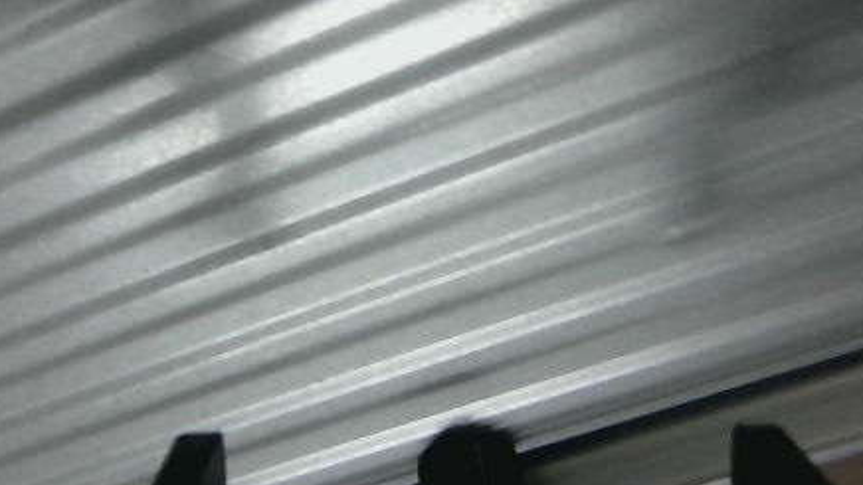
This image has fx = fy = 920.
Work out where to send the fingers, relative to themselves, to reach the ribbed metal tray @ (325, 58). left: 2.3 cm; up: 7.0 cm; back: 1.8 cm
